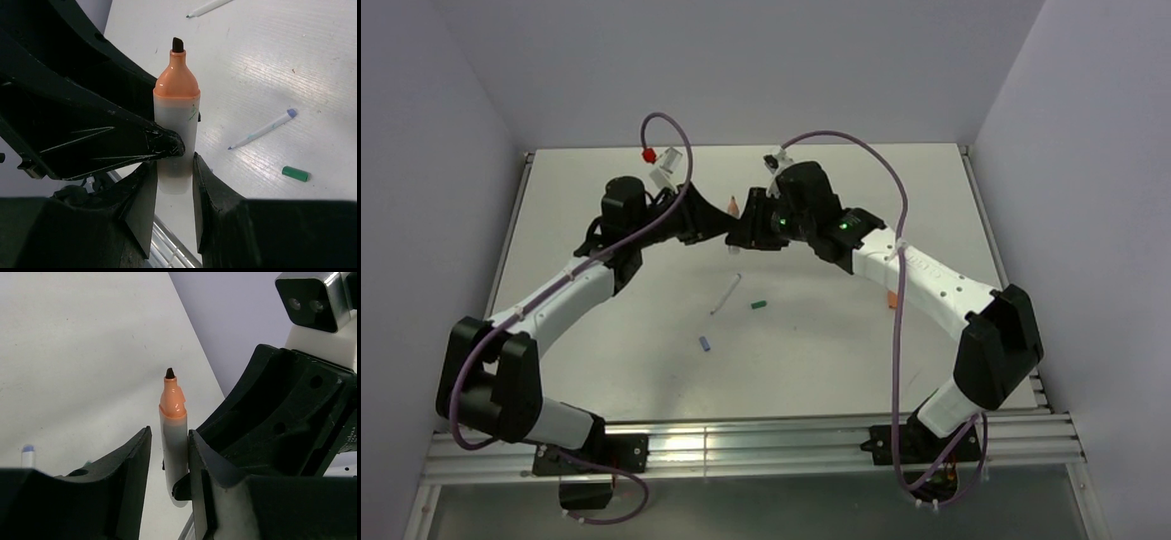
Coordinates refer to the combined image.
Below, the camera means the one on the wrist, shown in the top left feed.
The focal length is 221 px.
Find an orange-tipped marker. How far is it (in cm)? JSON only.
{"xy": [177, 120], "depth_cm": 11.2}
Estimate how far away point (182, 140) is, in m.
0.121
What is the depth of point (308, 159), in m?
0.288
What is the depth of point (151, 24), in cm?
47.2
